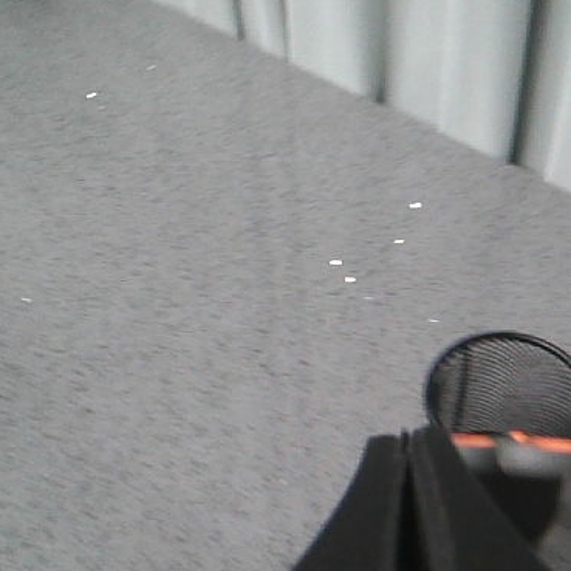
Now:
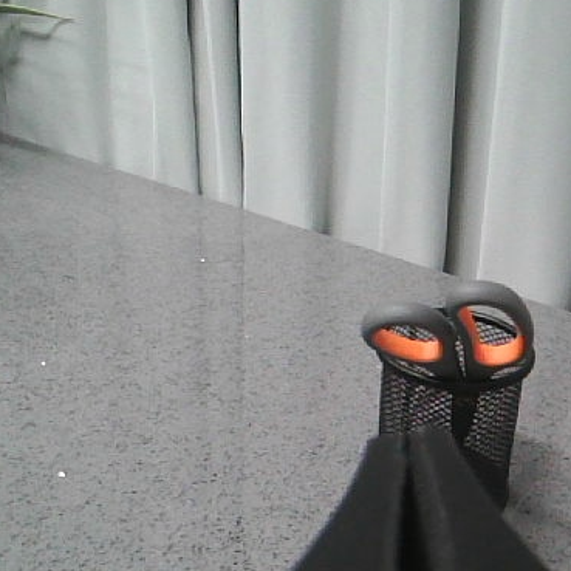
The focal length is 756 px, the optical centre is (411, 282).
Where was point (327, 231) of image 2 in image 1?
[382, 99]
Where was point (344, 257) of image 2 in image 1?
[401, 143]
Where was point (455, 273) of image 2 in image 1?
[523, 163]
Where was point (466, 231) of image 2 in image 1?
[538, 118]
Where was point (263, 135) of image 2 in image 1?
out of view
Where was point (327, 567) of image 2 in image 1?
on the gripper
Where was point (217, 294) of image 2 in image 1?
[267, 208]
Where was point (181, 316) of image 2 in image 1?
[232, 245]
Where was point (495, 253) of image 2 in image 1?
out of view
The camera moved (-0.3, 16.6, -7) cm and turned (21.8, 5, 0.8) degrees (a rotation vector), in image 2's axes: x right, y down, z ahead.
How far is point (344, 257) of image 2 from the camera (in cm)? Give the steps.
In image 1: (401, 143)
Lens distortion: small
With the camera's turn undone = (401, 143) rotated by (-21.8, -5, -0.8) degrees = (334, 435)
Disparity in y = 435 - 257 = 178 px
Pixels from centre = 435 - 282 = 153 px
Depth = (focal length * move down - pixels from centre * move ahead) / disparity = (756 * 16.6 - 153 * (-7)) / 178 = (12549.6 - (-1071)) / 178 = 13620.6 / 178 = 76.5 cm
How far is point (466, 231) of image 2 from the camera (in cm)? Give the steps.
In image 1: (538, 118)
Lens distortion: small
With the camera's turn undone = (538, 118) rotated by (-21.8, -5, -0.8) degrees = (469, 408)
Disparity in y = 408 - 231 = 177 px
Pixels from centre = 408 - 282 = 126 px
Depth = (focal length * move down - pixels from centre * move ahead) / disparity = (756 * 16.6 - 126 * (-7)) / 177 = (12549.6 - (-882)) / 177 = 13431.6 / 177 = 75.9 cm
